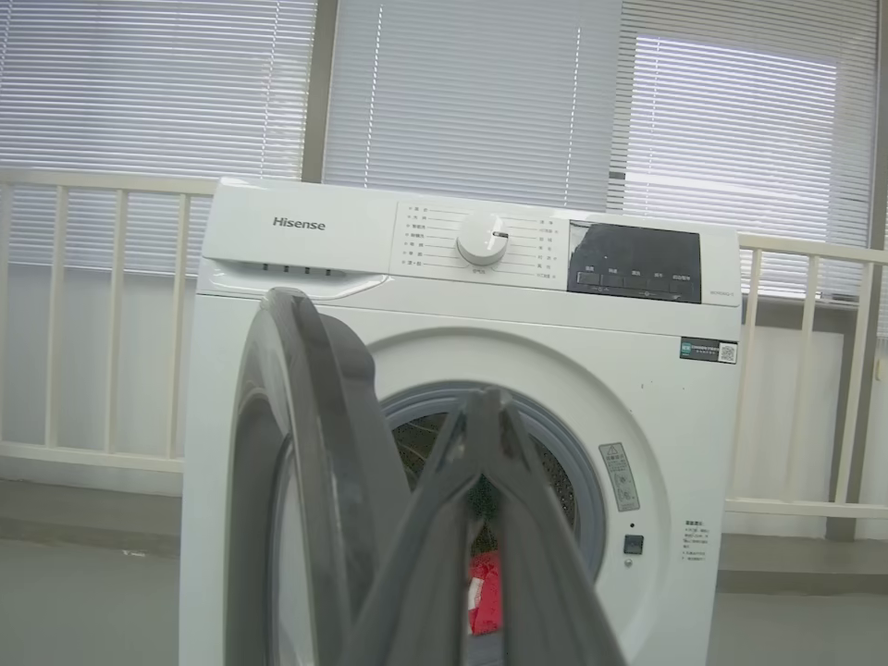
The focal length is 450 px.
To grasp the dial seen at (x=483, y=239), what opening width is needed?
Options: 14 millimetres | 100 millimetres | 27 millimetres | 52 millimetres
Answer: 52 millimetres
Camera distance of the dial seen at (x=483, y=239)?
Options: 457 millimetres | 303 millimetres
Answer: 457 millimetres
